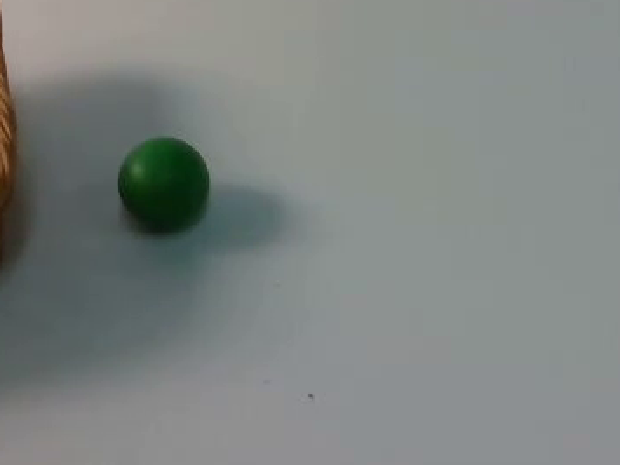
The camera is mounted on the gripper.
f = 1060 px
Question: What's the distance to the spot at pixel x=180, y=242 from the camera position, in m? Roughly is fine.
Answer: 0.53 meters.

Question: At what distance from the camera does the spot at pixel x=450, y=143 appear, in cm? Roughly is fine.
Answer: 56 centimeters.

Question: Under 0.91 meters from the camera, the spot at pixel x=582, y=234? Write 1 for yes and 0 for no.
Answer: 1

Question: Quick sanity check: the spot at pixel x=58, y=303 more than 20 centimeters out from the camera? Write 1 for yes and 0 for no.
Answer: 1

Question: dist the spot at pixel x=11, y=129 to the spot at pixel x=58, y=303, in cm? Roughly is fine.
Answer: 9 centimeters.

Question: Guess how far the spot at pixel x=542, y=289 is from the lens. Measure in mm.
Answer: 492 millimeters.

